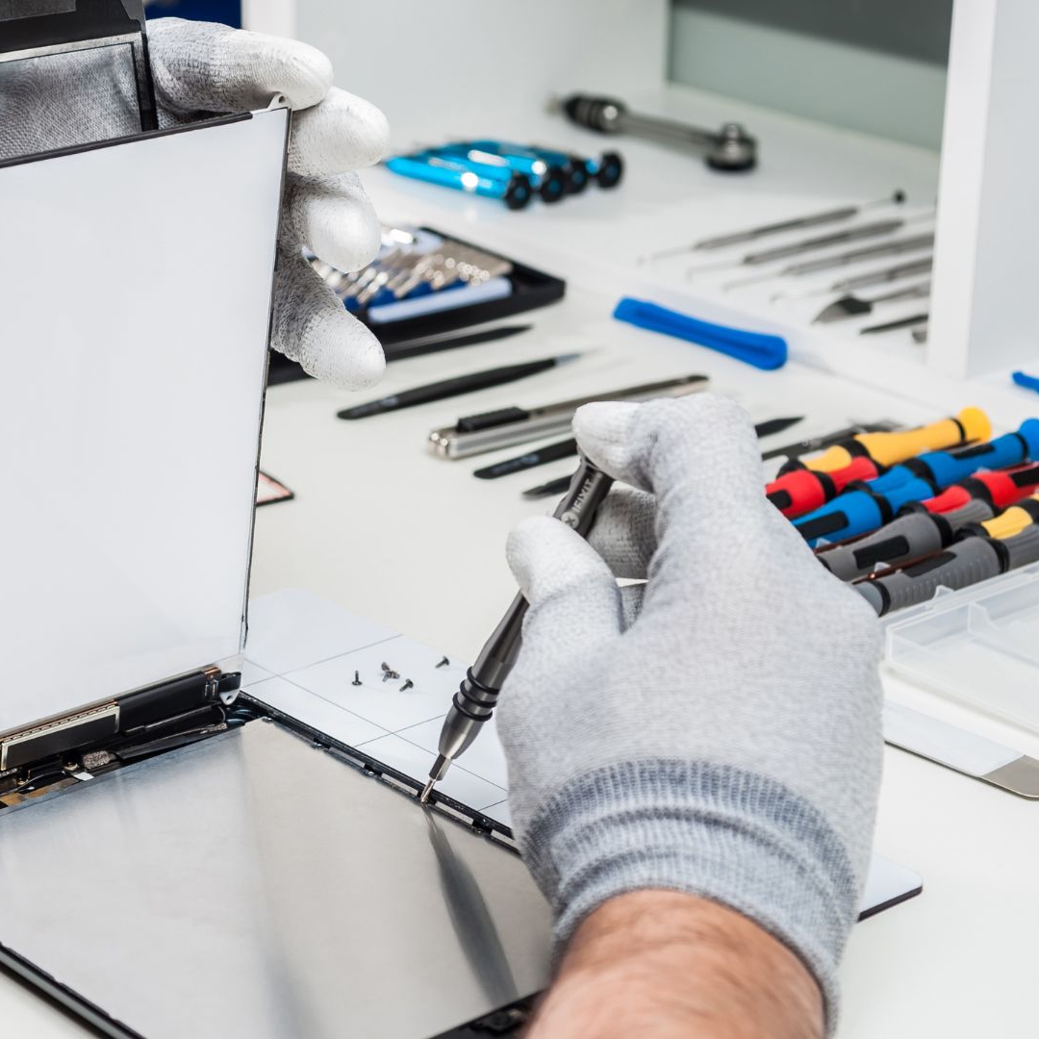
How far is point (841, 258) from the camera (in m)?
1.336
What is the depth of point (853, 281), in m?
1.305
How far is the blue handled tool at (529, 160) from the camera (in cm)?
148.0
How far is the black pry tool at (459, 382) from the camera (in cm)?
115.8
